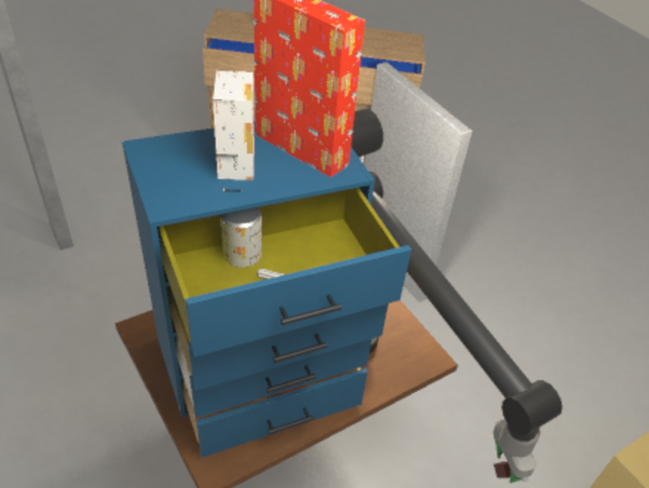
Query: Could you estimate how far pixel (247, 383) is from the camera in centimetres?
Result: about 134cm
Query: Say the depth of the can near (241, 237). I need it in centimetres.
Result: about 120cm
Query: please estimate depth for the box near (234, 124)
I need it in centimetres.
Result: about 115cm
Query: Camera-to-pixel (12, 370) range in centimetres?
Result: about 247cm
